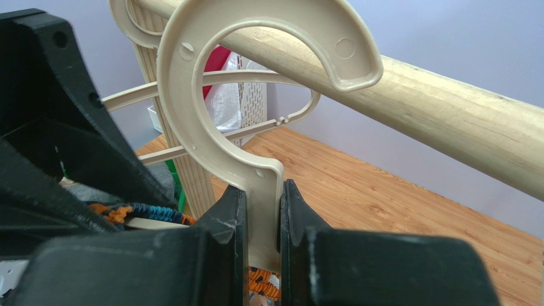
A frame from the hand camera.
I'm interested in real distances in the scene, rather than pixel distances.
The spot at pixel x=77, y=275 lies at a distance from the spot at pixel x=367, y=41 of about 0.097 metres.
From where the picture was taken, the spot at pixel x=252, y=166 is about 0.114 metres away.
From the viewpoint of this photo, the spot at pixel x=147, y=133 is 0.981 metres away.
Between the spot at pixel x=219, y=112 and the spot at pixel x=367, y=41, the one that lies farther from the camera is the spot at pixel x=219, y=112.
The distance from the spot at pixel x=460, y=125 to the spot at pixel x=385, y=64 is 0.038 metres.
